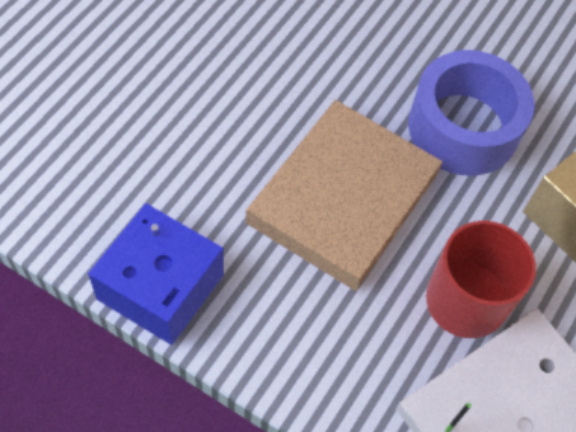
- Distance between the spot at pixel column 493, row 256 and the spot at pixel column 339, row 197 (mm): 140 mm
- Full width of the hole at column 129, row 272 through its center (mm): 11 mm
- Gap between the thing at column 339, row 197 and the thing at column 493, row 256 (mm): 46 mm
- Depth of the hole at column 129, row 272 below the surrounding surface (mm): 7 mm
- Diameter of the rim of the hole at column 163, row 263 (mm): 15 mm
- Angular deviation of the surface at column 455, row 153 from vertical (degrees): 0°
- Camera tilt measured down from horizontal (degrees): 60°
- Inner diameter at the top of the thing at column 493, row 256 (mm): 68 mm
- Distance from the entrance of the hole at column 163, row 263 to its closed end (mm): 7 mm
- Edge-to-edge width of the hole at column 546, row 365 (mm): 13 mm
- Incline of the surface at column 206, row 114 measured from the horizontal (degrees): 0°
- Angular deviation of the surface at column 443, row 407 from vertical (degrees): 90°
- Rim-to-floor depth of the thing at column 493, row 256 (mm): 67 mm
